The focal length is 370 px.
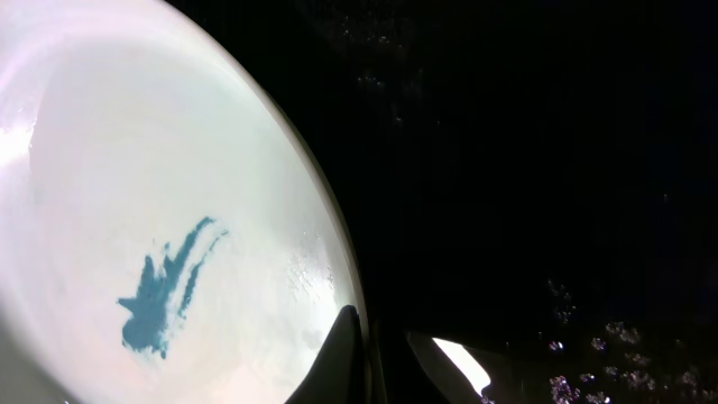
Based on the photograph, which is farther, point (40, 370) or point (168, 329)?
point (40, 370)

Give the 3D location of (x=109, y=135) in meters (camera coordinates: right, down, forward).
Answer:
(-0.078, -0.021, 0.114)

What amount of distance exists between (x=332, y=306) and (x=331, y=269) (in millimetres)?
11

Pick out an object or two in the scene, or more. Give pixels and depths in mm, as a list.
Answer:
- plate (147, 192): 115 mm

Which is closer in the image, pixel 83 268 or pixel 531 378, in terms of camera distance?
pixel 531 378

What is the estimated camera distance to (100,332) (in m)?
0.140

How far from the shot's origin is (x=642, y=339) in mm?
81

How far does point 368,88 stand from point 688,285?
82mm

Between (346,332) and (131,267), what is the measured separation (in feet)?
0.299

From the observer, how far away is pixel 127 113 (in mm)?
110

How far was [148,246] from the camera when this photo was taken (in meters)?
0.121

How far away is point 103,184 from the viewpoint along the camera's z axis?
0.395 feet

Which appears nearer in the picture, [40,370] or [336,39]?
[336,39]

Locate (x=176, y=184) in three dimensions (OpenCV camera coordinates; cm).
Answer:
(-5.5, -0.5, 11.0)

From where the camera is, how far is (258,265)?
0.353ft

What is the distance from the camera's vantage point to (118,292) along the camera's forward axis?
0.429 feet

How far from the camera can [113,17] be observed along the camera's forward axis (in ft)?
0.330

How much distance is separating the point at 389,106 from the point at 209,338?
0.096 metres
